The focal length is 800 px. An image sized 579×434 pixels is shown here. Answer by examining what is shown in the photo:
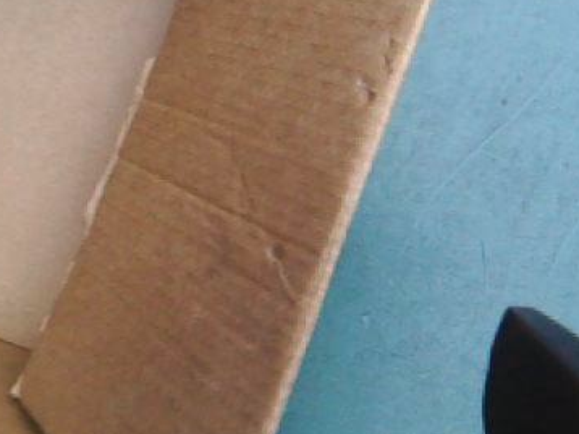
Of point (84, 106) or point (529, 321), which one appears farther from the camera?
point (84, 106)

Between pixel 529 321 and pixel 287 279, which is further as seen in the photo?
pixel 287 279

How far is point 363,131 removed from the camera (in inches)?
7.21

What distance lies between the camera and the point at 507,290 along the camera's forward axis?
29.5 centimetres

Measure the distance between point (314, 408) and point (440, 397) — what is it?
0.145 feet

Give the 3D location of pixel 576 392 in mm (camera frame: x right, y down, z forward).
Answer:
(34, 21, 102)

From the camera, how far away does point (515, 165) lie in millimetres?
293

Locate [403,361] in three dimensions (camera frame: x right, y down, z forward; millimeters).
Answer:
(40, 51, 295)

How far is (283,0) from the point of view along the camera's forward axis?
0.710 feet

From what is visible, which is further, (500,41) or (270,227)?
(500,41)

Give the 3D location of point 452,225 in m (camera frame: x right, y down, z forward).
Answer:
(0.057, 0.003, 0.294)

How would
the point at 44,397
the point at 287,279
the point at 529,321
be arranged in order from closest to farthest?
the point at 529,321 → the point at 287,279 → the point at 44,397

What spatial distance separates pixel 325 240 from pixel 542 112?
14.3 cm

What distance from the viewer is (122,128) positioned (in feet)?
0.934

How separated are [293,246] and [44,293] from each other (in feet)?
0.451

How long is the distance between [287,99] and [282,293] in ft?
0.166

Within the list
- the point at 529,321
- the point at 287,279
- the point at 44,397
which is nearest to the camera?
the point at 529,321

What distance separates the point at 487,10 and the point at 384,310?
0.113 meters

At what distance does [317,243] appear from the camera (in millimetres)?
184

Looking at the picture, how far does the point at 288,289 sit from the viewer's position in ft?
0.613

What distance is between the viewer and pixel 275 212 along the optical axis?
0.646 ft

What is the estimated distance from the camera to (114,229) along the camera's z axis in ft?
0.819

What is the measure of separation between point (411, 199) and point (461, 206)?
1.7 centimetres
